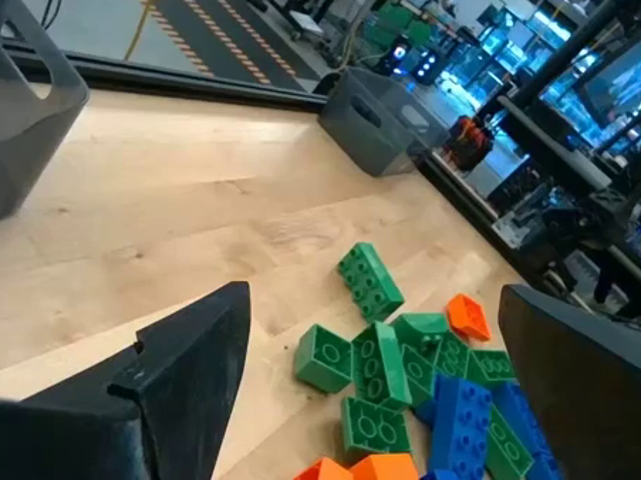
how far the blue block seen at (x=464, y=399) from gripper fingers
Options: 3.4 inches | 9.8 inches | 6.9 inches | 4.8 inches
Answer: 9.8 inches
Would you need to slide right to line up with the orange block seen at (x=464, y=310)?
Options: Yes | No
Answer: Yes
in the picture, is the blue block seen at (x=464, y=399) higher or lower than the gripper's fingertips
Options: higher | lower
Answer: lower
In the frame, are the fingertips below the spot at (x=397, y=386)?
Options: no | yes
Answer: no
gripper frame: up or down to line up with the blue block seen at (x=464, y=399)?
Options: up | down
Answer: down
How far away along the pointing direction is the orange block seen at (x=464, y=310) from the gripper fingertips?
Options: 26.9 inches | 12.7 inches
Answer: 12.7 inches
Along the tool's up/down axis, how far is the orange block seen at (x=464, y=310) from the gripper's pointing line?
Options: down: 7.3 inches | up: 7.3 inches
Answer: down: 7.3 inches
